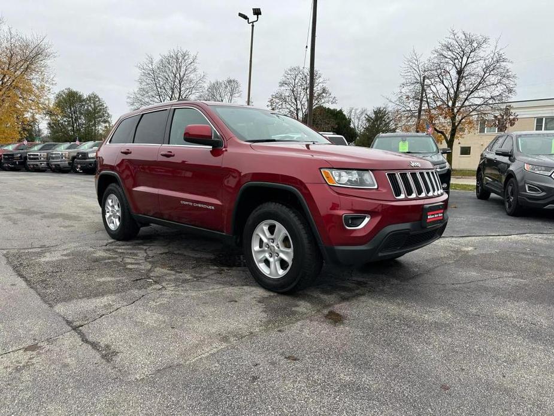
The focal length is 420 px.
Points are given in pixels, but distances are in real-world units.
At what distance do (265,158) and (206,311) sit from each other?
1.35m

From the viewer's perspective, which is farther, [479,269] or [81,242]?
[81,242]

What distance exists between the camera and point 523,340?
2842 millimetres

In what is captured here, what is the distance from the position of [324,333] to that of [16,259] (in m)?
3.66

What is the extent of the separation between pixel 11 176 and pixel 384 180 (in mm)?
20859

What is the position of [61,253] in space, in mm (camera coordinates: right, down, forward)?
(-2542, 533, 4992)

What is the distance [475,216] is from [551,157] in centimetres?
165

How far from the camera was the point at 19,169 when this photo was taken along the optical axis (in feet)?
93.2

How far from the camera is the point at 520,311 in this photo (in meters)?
3.36

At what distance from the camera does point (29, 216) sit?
7.62 m

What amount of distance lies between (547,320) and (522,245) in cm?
282

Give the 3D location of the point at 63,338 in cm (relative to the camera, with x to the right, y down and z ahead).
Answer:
(-142, 86, 281)

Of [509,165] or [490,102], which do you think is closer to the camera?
[509,165]

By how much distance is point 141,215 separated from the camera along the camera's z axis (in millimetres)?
5191

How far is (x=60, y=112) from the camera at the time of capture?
35219 mm

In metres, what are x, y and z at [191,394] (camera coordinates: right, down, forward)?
(-0.44, 0.97, 2.20)

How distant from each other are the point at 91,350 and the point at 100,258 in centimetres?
232

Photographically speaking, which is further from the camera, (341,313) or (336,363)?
(341,313)

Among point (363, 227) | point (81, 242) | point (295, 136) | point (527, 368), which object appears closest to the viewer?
point (527, 368)

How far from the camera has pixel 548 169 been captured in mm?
7367

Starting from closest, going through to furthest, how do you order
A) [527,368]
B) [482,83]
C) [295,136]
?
[527,368] → [295,136] → [482,83]

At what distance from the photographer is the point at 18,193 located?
1137 cm

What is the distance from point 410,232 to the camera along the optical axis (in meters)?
3.39
